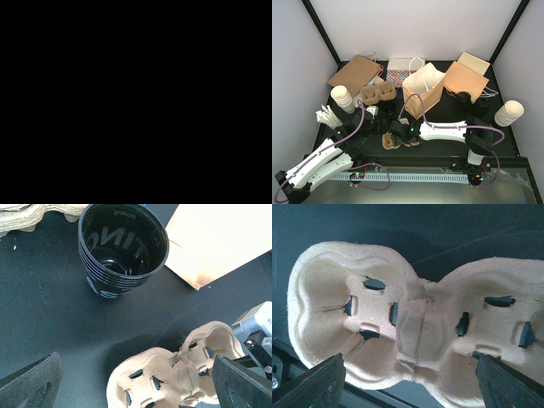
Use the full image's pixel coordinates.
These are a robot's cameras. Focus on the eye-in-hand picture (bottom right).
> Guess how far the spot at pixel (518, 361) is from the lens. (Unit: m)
Somewhere near 0.14 m.
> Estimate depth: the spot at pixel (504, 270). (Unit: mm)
88 mm.
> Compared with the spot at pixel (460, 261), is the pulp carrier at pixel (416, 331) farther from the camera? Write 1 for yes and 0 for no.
0
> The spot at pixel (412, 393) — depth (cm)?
Somewhere near 17 cm.
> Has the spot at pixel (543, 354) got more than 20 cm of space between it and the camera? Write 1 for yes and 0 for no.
0
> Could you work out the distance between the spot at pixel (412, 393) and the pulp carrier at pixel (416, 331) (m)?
About 0.09 m.
